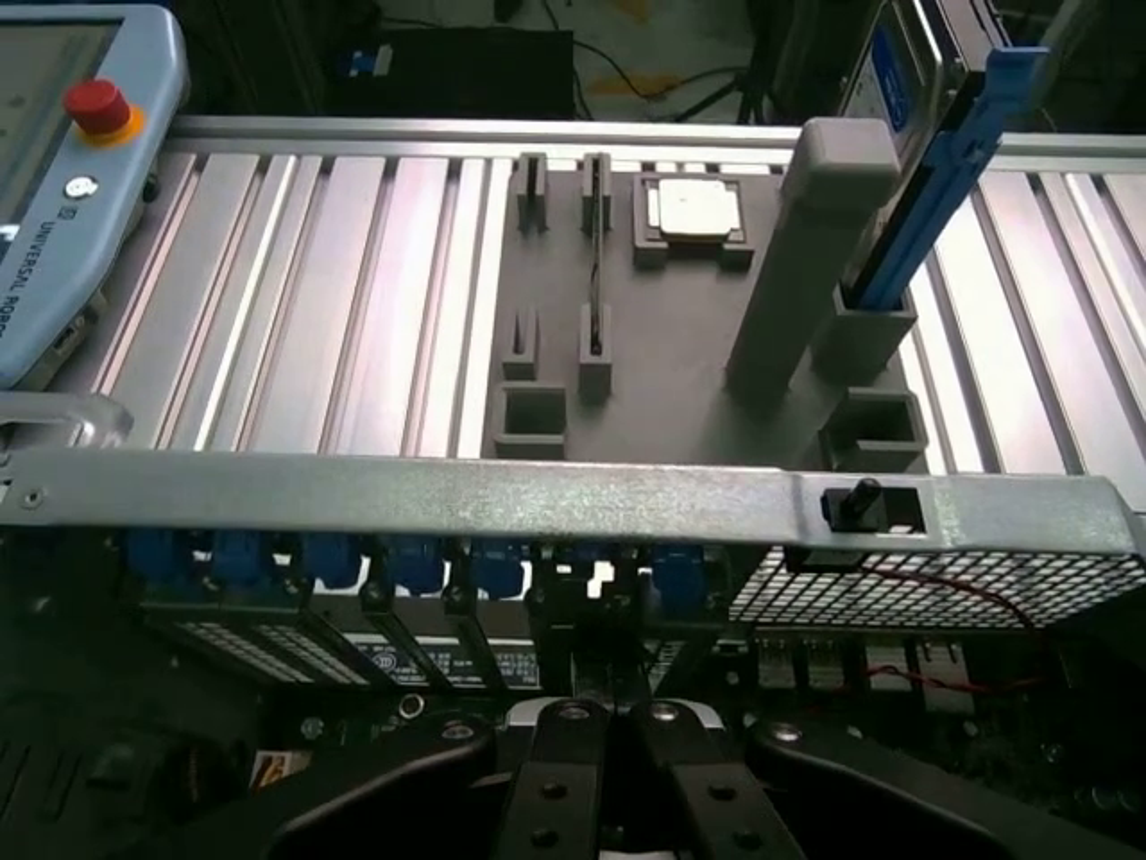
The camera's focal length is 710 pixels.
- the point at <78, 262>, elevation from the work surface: 4 centimeters
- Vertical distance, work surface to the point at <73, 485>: 17 centimeters
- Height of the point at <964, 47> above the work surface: 16 centimeters
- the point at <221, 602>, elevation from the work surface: 13 centimeters
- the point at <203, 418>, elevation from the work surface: 0 centimeters
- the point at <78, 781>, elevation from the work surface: 12 centimeters
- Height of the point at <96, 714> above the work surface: 12 centimeters
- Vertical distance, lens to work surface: 30 centimeters
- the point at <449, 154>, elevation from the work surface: 0 centimeters
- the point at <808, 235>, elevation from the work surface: 11 centimeters
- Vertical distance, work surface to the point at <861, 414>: 4 centimeters
